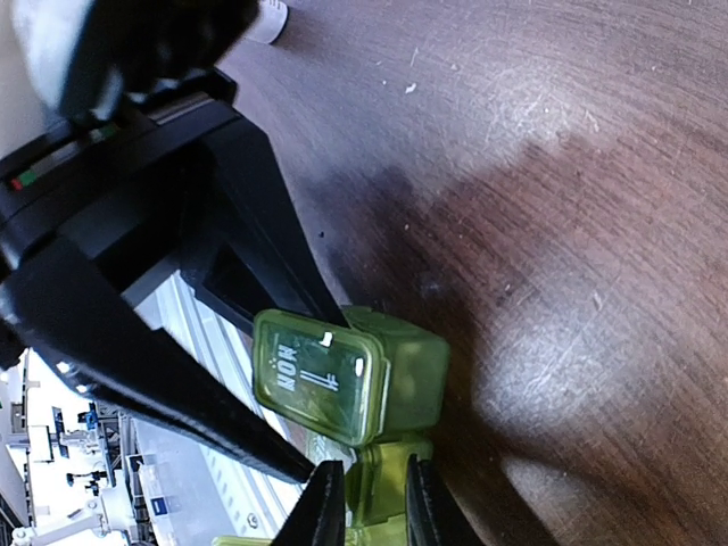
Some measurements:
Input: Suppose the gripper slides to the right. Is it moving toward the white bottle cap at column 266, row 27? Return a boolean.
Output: False
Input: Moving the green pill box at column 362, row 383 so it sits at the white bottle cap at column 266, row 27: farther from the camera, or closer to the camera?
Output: Farther.
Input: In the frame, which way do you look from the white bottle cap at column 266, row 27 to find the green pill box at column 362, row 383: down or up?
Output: Down.
